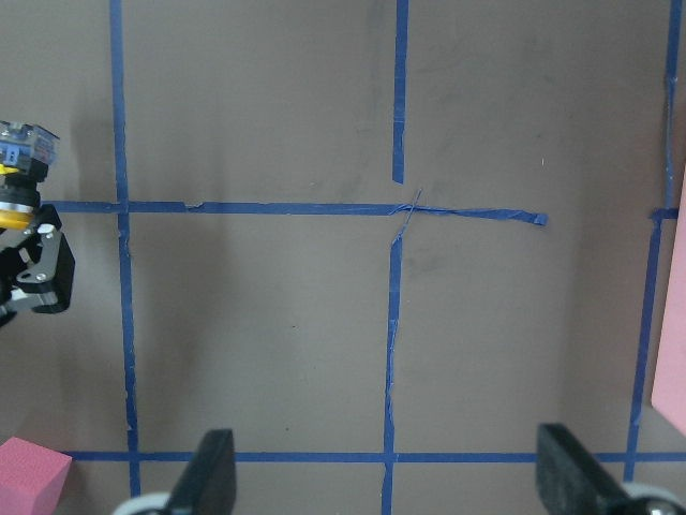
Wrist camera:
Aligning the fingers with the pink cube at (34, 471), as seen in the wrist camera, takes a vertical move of 158 mm down.
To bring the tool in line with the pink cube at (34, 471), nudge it left.
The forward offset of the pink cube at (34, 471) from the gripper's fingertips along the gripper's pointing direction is 258 mm.
